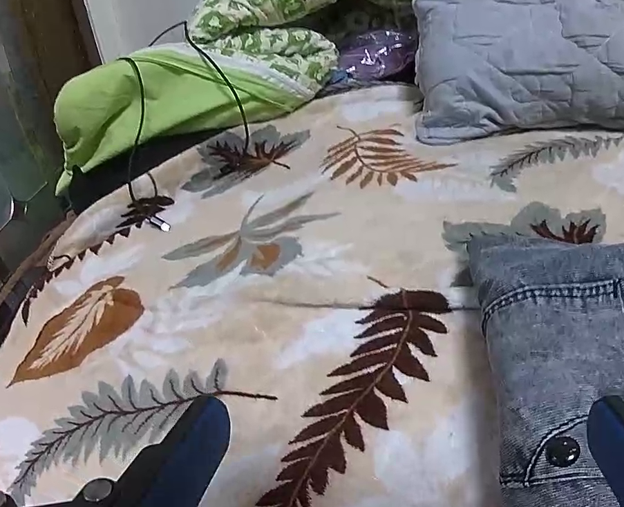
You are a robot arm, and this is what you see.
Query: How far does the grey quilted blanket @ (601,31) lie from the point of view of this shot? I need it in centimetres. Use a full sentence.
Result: The depth at the grey quilted blanket @ (601,31) is 38cm.
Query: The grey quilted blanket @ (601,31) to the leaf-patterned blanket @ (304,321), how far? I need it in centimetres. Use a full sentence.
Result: The estimated distance from the leaf-patterned blanket @ (304,321) to the grey quilted blanket @ (601,31) is 48cm.
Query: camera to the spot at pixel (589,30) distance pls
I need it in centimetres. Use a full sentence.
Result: From the viewpoint of this photo, the spot at pixel (589,30) is 39cm away.
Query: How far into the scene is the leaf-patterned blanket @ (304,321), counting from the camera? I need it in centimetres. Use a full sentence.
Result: As far as I can tell, the leaf-patterned blanket @ (304,321) is 30cm from the camera.
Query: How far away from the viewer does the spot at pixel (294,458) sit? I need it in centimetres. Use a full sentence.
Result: Relative to the camera, the spot at pixel (294,458) sits at a depth of 22cm.
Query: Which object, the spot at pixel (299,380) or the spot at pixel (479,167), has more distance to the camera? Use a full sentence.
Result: Of the spot at pixel (299,380) and the spot at pixel (479,167), the camera is farther from the spot at pixel (479,167).
